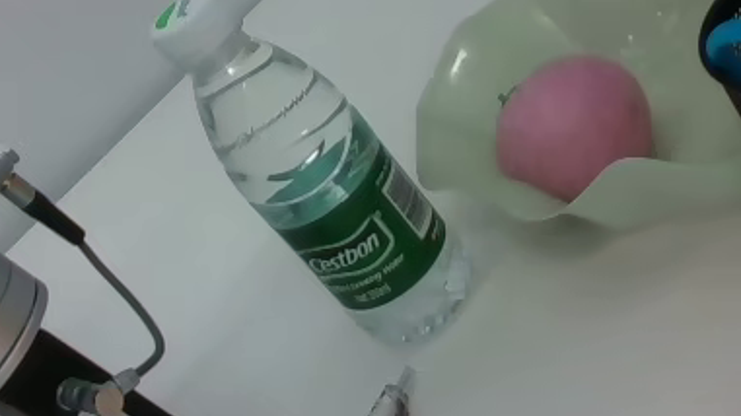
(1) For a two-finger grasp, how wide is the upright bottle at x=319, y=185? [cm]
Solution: It measures about 6.0 cm.
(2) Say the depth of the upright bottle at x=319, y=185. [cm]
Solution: About 47.2 cm.
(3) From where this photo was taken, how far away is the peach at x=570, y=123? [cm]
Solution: Estimated at 47.6 cm.
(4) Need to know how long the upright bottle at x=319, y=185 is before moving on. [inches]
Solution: Roughly 7.1 in.
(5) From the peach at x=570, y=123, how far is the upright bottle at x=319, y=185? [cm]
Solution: The distance is about 10.4 cm.
